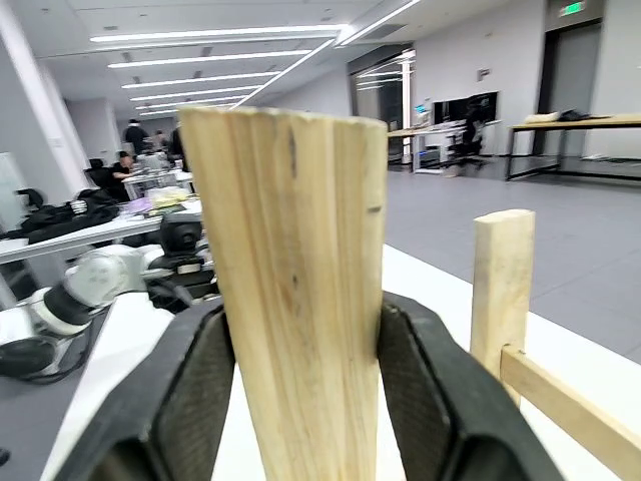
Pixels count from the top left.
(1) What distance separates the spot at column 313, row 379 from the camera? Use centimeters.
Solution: 8.2 cm
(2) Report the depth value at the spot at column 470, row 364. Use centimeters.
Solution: 6.0 cm
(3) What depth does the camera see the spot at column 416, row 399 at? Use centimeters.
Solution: 6.5 cm
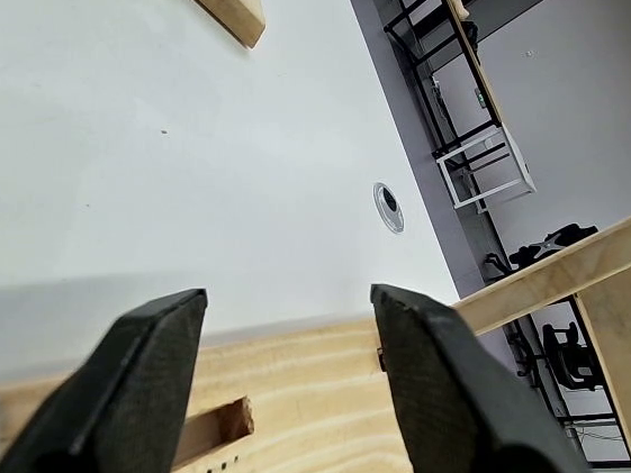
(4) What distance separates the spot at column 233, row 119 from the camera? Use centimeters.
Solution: 21.2 cm
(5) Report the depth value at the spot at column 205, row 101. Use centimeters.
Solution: 19.8 cm
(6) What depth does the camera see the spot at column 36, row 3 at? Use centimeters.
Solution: 14.1 cm
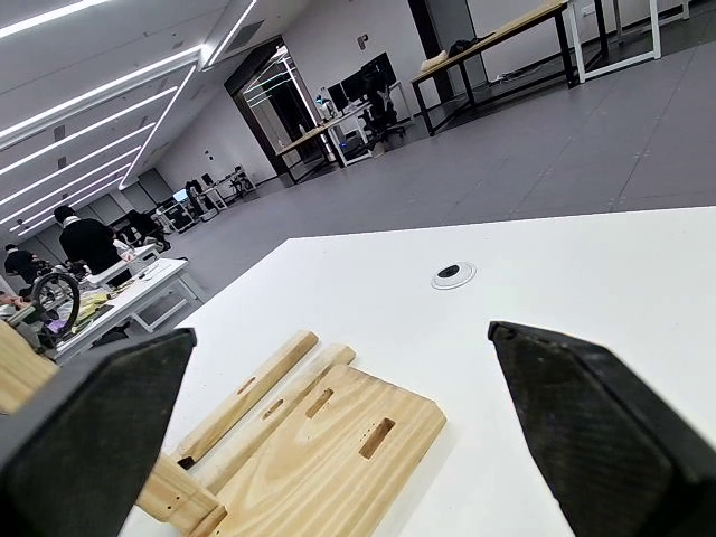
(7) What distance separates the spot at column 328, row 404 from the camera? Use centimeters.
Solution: 32.1 cm
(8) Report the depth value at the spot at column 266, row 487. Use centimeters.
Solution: 27.7 cm
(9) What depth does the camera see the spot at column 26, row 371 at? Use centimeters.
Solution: 21.8 cm
